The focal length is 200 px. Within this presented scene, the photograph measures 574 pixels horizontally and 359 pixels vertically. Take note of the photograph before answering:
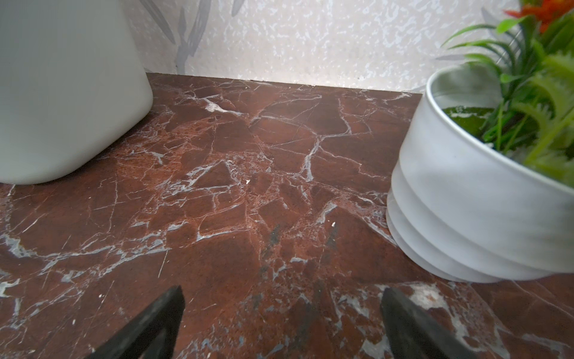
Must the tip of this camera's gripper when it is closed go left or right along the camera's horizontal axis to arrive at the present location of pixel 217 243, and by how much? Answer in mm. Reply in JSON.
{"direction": "left", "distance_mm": 55}

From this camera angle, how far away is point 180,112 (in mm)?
317

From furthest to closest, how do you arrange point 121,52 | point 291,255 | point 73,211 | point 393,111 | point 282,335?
point 393,111, point 121,52, point 73,211, point 291,255, point 282,335

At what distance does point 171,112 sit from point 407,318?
35.9 cm

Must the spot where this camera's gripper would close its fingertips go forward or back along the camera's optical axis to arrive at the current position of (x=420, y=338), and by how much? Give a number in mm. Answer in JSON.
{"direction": "back", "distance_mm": 26}

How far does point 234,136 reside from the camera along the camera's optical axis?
0.281 metres

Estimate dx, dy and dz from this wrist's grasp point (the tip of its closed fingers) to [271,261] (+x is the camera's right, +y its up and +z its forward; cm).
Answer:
(-0.6, -1.4, 7.9)

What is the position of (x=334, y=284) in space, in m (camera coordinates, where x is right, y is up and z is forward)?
(0.044, -0.078, 0.162)

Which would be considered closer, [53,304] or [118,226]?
[53,304]

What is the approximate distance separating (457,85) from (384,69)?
0.884ft

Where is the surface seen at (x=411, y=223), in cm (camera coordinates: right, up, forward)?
(9.6, -2.9, 14.7)

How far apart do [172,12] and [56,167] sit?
1.048 feet

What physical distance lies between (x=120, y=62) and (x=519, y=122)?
35.7 centimetres

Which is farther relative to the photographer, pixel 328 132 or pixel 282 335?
pixel 328 132

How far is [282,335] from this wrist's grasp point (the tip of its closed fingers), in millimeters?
69

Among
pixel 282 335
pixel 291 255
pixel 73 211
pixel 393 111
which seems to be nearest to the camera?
pixel 282 335

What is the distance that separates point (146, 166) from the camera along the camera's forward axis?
0.242 meters

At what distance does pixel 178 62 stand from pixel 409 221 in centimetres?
48.8

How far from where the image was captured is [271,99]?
34.4cm

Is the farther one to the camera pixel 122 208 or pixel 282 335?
pixel 122 208

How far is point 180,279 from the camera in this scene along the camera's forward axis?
164 mm

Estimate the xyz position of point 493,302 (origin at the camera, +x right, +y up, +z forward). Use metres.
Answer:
(0.164, -0.087, 0.155)

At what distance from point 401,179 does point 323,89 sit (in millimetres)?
267

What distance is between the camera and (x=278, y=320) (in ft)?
0.481

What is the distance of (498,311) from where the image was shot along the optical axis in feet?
0.496

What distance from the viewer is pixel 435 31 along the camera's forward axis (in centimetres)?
33.3

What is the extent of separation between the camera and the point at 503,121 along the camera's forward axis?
0.119m
